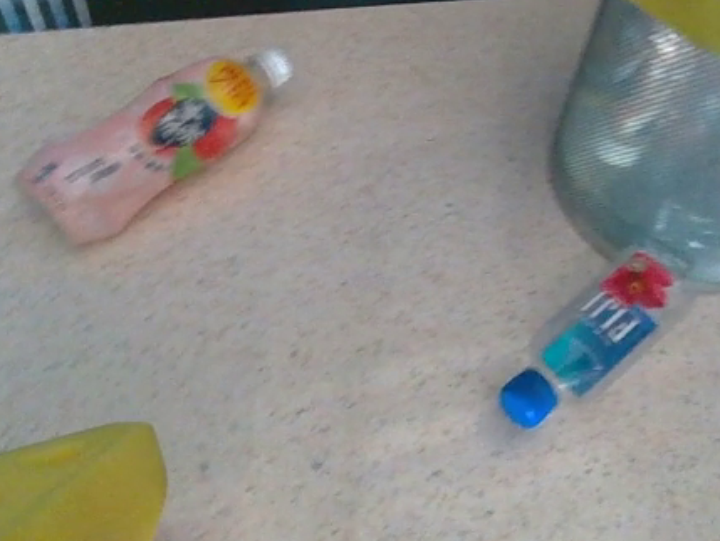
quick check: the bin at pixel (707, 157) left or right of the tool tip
Should be right.
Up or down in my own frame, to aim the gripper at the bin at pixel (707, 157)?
Move down.
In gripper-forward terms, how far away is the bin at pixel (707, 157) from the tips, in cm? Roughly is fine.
Around 31 centimeters to go.
